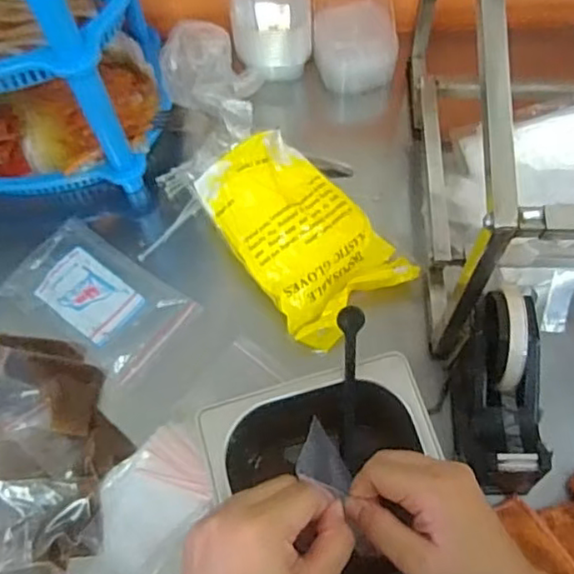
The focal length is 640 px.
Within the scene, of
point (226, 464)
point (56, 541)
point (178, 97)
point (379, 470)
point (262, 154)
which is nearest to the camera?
point (379, 470)

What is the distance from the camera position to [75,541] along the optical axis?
51.8 cm

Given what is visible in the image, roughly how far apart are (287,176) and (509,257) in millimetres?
231

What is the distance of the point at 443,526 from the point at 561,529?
23.8cm

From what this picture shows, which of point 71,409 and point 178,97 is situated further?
point 178,97

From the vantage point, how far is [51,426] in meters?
0.556

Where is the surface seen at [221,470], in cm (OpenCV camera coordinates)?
(-4.5, 13.0, 44.9)

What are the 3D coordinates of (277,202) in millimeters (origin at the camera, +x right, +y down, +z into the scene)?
(-6, -73, 588)

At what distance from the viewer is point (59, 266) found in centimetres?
61.2

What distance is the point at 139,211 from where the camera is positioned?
2.250 ft

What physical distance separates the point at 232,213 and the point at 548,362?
0.323 meters

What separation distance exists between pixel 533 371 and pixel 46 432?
40.7cm

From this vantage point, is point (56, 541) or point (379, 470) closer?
point (379, 470)

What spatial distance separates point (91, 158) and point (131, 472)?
29.6 centimetres

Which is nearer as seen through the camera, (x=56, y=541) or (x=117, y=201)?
(x=56, y=541)

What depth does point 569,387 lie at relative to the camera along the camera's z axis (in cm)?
57.3

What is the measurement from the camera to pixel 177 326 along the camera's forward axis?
23.40 inches

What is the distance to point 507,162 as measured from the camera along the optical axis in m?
0.387

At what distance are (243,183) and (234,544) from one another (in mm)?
354

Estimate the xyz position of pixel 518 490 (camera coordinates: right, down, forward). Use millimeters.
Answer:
(196, 173, 515)

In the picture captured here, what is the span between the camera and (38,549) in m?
0.515

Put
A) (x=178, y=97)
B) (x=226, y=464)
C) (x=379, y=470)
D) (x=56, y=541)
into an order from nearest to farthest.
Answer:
(x=379, y=470) → (x=226, y=464) → (x=56, y=541) → (x=178, y=97)

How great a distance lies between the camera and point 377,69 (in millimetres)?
700
